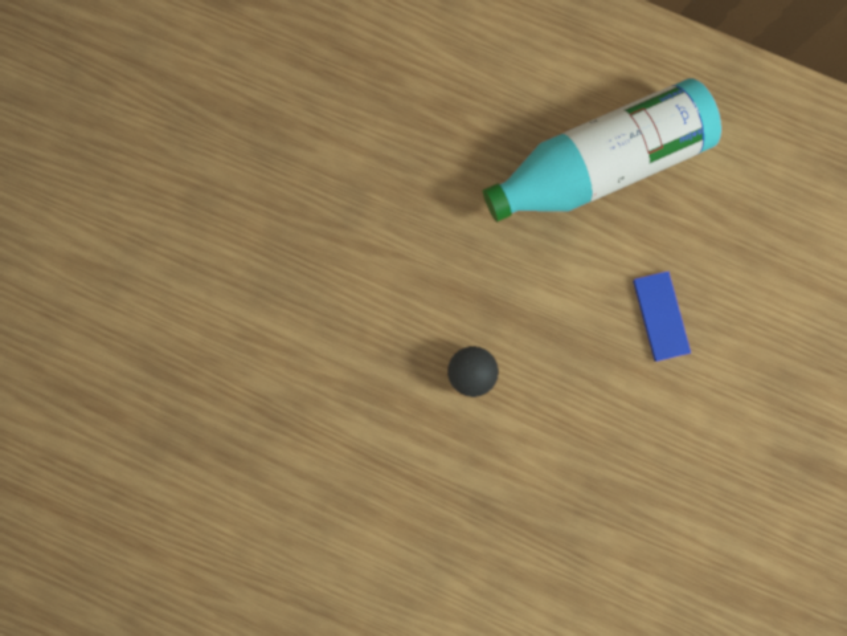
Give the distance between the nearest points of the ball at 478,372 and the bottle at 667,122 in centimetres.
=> approx. 10 cm
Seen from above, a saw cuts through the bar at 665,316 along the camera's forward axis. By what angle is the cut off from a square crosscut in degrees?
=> approx. 76°
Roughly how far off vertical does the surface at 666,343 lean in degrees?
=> approx. 90°
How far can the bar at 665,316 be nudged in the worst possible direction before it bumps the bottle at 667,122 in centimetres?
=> approx. 8 cm
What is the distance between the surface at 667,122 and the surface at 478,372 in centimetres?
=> approx. 25 cm
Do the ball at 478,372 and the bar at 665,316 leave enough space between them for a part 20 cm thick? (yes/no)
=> no
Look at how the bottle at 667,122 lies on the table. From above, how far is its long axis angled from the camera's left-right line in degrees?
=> approx. 24°
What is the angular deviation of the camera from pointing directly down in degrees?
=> approx. 5°
